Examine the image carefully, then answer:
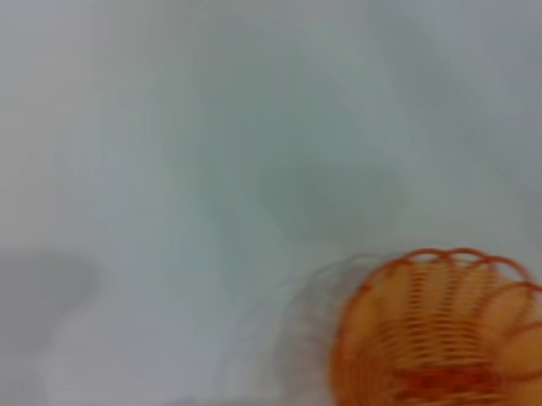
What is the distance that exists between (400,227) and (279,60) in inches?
6.20

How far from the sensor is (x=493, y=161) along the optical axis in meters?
0.452

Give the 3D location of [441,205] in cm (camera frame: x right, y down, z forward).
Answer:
(13.7, 0.0, 40.3)

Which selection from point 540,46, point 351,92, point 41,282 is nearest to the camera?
point 41,282

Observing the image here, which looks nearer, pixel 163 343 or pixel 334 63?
pixel 163 343

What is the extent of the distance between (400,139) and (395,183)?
0.144 ft

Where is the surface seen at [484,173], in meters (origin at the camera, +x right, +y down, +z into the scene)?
(0.186, -0.027, 0.440)

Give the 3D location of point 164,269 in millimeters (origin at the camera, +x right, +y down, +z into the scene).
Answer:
(-61, 39, 314)

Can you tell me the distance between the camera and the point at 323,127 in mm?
387

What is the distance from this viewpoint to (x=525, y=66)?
543mm

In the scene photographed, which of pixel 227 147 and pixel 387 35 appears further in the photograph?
pixel 387 35

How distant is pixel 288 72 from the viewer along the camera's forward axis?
1.306 ft

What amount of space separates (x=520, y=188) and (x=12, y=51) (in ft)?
1.346

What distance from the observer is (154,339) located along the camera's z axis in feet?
0.989

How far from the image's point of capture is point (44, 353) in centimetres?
28.2

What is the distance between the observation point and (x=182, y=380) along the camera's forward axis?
300 mm

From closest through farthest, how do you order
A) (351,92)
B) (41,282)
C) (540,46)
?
(41,282)
(351,92)
(540,46)

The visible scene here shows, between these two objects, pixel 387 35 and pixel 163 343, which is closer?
pixel 163 343

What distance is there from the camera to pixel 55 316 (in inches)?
11.46

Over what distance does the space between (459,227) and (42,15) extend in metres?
0.339

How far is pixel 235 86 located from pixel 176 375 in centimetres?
20.3

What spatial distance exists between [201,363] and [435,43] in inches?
14.47

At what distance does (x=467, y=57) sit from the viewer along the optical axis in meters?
0.504
